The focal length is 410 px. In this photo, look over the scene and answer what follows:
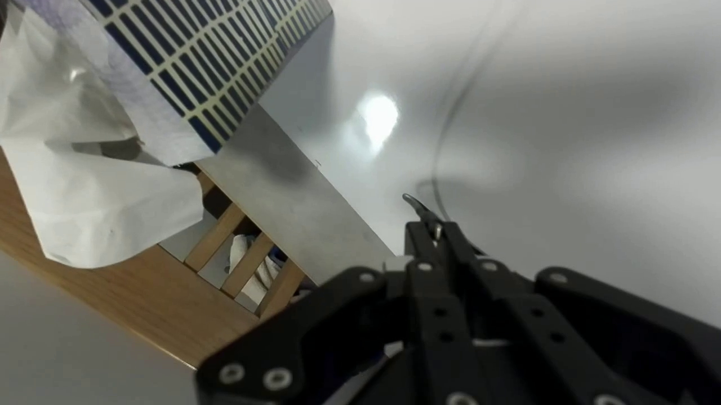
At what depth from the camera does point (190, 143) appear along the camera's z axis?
17.6 centimetres

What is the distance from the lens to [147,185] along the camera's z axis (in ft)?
0.63

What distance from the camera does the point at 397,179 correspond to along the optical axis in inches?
13.40

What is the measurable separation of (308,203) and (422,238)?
10.93 inches

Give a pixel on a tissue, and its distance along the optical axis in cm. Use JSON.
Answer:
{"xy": [102, 208], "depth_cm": 18.0}

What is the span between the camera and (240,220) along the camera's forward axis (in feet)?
1.85

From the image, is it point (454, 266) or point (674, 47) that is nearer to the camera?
point (454, 266)

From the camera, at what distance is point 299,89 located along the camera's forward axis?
1.013 feet

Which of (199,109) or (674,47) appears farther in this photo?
(674,47)

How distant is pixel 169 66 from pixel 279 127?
0.19 m

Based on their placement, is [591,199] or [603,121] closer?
[603,121]

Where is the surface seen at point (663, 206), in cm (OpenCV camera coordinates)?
(19.5, 0.2, 26.8)

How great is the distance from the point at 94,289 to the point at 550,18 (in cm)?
54.1

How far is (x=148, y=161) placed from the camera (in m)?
0.20

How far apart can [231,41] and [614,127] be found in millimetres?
216

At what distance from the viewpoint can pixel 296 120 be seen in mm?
332

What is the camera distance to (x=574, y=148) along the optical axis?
0.857ft

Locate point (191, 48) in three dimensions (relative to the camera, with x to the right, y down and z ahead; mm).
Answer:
(-67, -62, 164)
